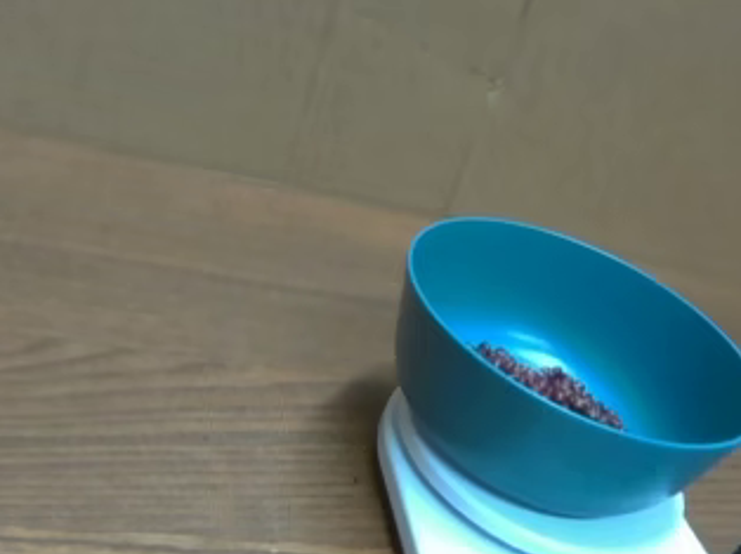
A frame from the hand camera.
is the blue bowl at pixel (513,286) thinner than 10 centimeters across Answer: no
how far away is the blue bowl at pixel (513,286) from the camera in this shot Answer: ~41.6 centimeters
